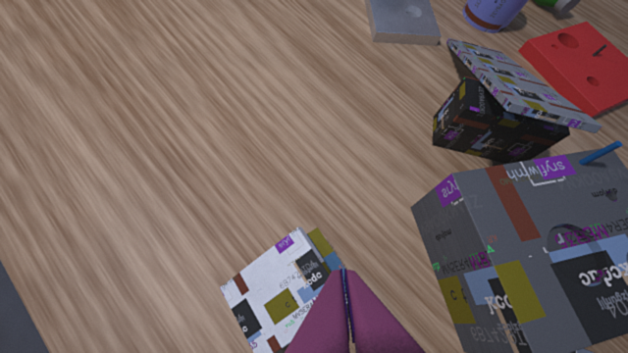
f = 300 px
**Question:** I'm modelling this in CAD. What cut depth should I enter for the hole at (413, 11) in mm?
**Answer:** around 10 mm

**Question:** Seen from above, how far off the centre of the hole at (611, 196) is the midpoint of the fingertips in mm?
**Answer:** around 241 mm

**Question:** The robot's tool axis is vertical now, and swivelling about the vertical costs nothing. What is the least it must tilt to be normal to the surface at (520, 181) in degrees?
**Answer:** around 0 deg

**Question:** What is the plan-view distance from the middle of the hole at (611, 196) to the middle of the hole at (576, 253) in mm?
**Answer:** around 68 mm

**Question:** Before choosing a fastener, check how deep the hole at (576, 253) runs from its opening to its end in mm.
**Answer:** around 8 mm

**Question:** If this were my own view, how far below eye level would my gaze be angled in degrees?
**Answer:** around 64 deg

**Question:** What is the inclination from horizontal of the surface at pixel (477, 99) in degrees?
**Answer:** around 0 deg

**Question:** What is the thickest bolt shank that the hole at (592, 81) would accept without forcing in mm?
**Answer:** around 17 mm

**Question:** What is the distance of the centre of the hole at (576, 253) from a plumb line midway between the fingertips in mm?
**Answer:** around 182 mm

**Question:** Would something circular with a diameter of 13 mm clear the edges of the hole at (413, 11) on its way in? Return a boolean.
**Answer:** true

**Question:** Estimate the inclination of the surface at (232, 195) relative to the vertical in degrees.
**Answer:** around 90 deg

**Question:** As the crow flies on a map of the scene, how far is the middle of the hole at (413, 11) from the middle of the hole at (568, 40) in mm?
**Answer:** around 221 mm

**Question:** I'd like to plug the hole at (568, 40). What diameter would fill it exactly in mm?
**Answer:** around 30 mm

